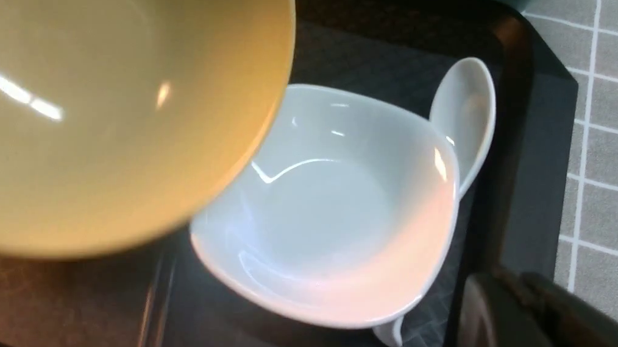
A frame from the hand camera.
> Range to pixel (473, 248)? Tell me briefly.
Somewhere near 29.6 cm.
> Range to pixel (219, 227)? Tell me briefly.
Somewhere near 29.8 cm.
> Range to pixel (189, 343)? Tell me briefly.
Somewhere near 28.3 cm.
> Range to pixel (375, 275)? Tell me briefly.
Somewhere near 27.7 cm.
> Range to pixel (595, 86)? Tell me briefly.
Somewhere near 36.2 cm.
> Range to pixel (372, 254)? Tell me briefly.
Somewhere near 29.0 cm.
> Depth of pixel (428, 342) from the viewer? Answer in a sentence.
It's 28.1 cm away.
